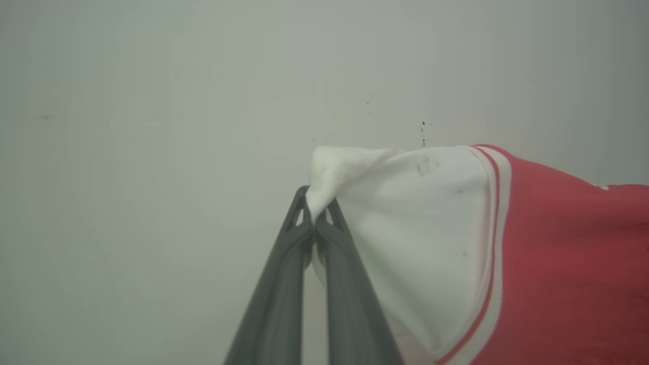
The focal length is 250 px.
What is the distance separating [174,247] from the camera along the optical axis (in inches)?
10.26

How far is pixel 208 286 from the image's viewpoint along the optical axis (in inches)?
10.70

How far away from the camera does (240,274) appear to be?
277 millimetres

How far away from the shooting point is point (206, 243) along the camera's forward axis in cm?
26.7

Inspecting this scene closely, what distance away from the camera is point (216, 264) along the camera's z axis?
0.889ft

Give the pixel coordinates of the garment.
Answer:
[557, 253]

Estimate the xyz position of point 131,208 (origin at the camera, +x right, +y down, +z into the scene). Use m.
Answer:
(-0.195, 0.034, 0.248)

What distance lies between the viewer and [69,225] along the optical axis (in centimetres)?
23.5

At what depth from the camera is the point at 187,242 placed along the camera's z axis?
0.863ft

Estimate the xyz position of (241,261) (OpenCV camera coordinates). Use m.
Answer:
(-0.090, 0.096, 0.276)

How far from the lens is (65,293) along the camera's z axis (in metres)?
0.24
